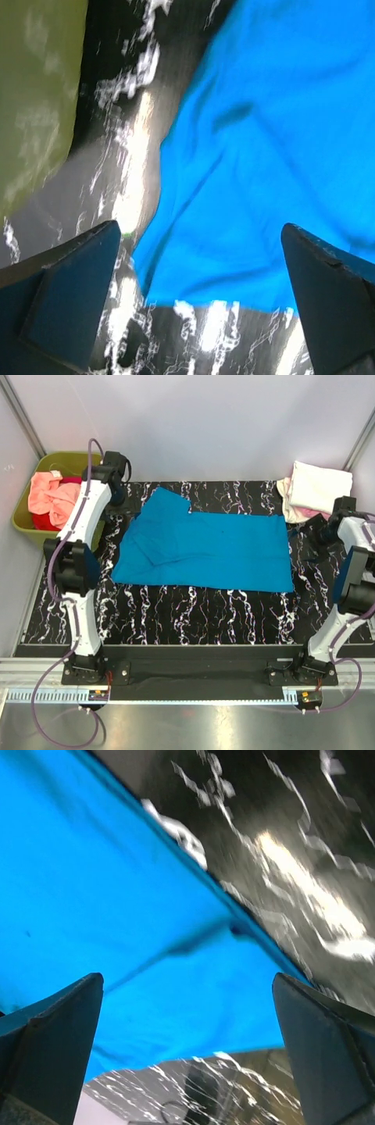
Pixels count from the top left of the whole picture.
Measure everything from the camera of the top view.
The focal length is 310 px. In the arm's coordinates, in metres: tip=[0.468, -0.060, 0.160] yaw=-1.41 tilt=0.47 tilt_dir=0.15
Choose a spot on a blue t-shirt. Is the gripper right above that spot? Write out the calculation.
Blue t-shirt: pixel (305, 133)
Going straight down, the gripper lands at: (201, 153)
Gap right in the picture: about 0.091 m
Gap up in the picture: about 0.021 m
Picture right, in the arm's axes = (cos(yaw), sin(yaw)) = (cos(-1.41), sin(-1.41)) = (0.160, -0.987)
Picture up, in the arm's axes = (-sin(yaw), cos(yaw)) = (0.987, 0.160)
Move = gap right * picture right + gap up * picture up = 0.091 * (0.160, -0.987) + 0.021 * (0.987, 0.160) = (0.035, -0.086) m
New position = tip + move = (0.468, -0.060) + (0.035, -0.086) = (0.503, -0.146) m
Length of the move = sqrt(0.035^2 + (-0.086)^2) = 0.093 m
Lined up (within 0.02 m)? 0.093 >= 0.02, so no
